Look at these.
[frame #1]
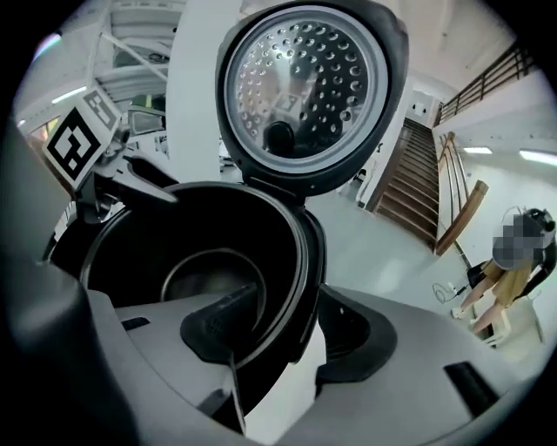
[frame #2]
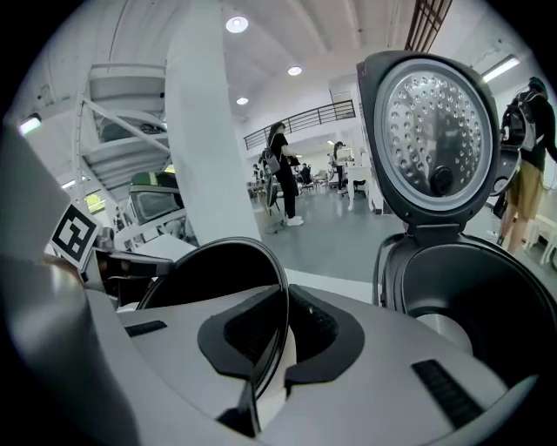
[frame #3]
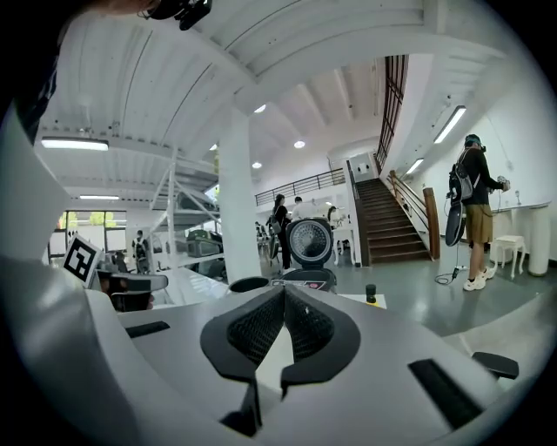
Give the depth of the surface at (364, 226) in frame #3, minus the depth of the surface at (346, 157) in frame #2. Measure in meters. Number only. -1.05
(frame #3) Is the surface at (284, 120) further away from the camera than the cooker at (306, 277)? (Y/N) Y.
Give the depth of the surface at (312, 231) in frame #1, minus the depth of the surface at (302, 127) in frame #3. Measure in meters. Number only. -5.01
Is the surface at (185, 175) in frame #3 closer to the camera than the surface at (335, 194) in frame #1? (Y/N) Y.
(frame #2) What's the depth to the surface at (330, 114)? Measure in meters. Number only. 4.25
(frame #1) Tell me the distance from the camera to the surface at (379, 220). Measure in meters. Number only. 1.69
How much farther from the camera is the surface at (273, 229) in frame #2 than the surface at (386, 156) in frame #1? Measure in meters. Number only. 0.83
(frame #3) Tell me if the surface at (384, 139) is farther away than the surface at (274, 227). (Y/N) Y.
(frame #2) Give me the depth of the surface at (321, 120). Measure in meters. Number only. 4.49
